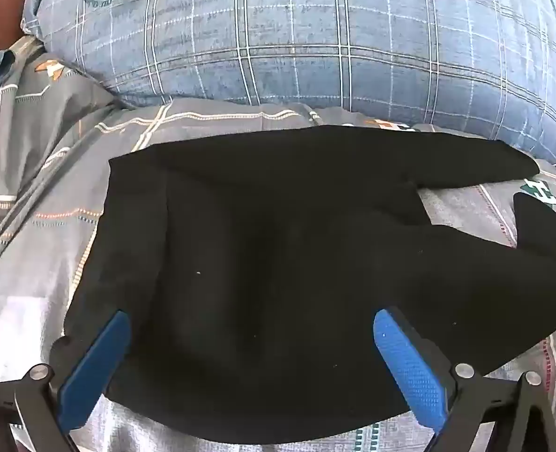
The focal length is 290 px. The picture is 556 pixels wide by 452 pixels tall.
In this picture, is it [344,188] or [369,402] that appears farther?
[344,188]

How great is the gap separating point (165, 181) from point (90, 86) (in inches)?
13.04

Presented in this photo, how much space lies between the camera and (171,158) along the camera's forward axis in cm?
28.3

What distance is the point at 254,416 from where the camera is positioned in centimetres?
14.3

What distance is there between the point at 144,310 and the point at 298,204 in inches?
6.09

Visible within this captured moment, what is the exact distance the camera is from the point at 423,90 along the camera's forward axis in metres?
0.413

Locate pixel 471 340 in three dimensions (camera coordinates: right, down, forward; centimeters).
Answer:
(13.8, 7.9, 15.8)

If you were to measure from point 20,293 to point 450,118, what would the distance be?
658mm

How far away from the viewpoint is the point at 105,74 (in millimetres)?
431

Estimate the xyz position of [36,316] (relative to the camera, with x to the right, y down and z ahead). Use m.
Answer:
(-0.198, 0.076, 0.168)

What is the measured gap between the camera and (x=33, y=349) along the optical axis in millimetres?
150

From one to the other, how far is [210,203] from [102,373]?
18.8 cm

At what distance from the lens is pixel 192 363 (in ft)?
0.526

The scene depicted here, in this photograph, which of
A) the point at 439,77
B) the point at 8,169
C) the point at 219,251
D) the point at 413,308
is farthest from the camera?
the point at 439,77

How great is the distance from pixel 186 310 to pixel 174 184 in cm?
12.9

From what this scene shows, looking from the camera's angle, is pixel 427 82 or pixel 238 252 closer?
pixel 238 252

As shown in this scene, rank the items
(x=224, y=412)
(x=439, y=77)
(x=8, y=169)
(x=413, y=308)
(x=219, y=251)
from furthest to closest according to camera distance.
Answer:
(x=439, y=77) → (x=8, y=169) → (x=219, y=251) → (x=413, y=308) → (x=224, y=412)

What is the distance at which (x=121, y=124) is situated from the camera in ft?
1.282

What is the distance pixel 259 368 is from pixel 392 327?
9.7 cm

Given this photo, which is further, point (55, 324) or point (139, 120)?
point (139, 120)

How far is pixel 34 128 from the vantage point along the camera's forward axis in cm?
30.7

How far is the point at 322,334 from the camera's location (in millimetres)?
180

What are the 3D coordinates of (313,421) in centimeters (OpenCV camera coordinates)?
(2.3, 11.6, 14.2)
